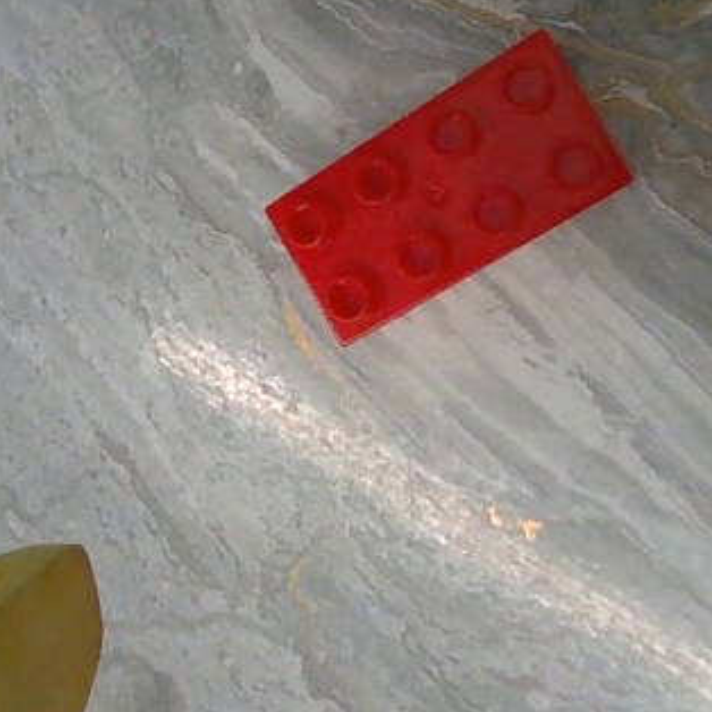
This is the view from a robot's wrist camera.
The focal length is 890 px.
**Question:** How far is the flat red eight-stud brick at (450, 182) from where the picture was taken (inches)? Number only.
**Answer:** 6.4

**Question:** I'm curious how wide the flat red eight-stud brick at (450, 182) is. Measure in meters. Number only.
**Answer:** 0.031

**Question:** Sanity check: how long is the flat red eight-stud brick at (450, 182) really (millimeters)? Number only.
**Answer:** 63

